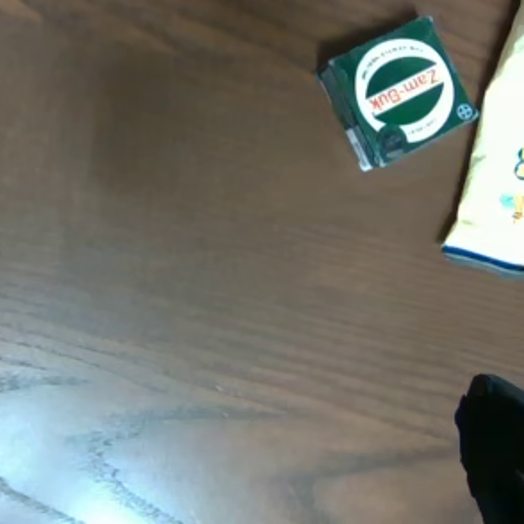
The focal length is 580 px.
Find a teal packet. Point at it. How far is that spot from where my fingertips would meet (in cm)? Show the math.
Where the fingertips would meet: at (171, 409), depth: about 9.5 cm
Teal packet: at (393, 86), depth: about 30.4 cm
Ahead = object depth - fingertip depth = 30.4 - 9.5 = 20.9 cm
Right of the fingertips: about 11.5 cm
Down from the fingertips: about -9.6 cm
Total distance = sqrt(ahead^2 + right^2 + down^2) = sqrt(20.9^2 + 11.5^2 + (-9.6)^2) = 25.7 cm
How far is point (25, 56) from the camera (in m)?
0.306
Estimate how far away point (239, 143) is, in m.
0.318
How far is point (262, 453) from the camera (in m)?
0.310
